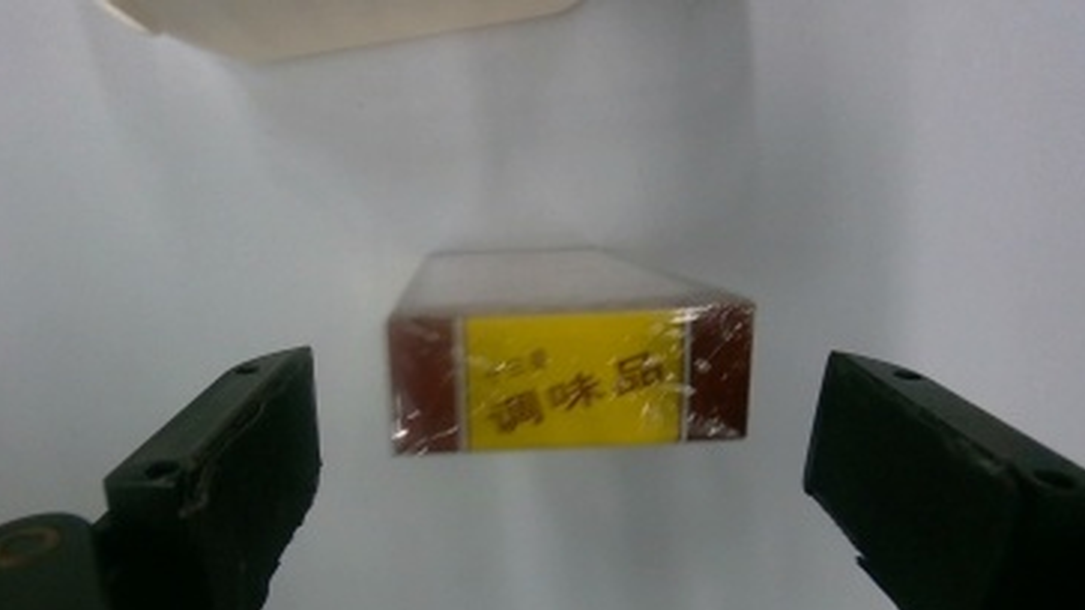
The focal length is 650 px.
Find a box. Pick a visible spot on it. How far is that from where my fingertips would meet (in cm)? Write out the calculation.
Where the fingertips would meet: at (549, 396), depth: about 11.2 cm
Box: at (563, 351), depth: about 10.2 cm
Ahead = object depth - fingertip depth = 10.2 - 11.2 = -1.0 cm
Right of the fingertips: about 0.1 cm
Down from the fingertips: about -0.8 cm
Total distance = sqrt(ahead^2 + right^2 + down^2) = sqrt((-1.0)^2 + 0.1^2 + (-0.8)^2) = 1.3 cm
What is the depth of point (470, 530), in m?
0.24
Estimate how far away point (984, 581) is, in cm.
6.7
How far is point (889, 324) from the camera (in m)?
0.23
